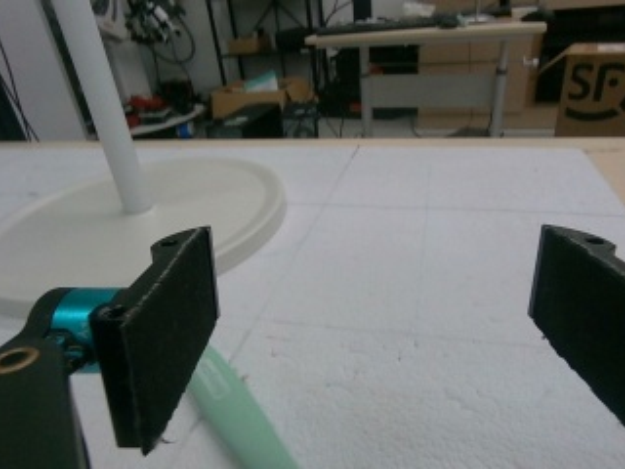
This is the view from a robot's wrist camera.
1. How far does the stick located at (239, 415) lie from the point of view of this shot? [mm] Return JSON.
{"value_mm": 160}
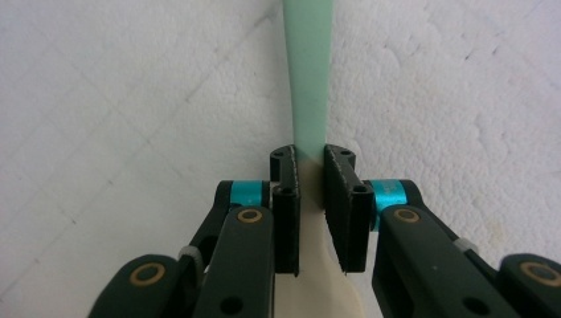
2. How far does the white worktop located at (119, 100) lie from the point of view of this shot? [mm] Return JSON.
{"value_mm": 122}
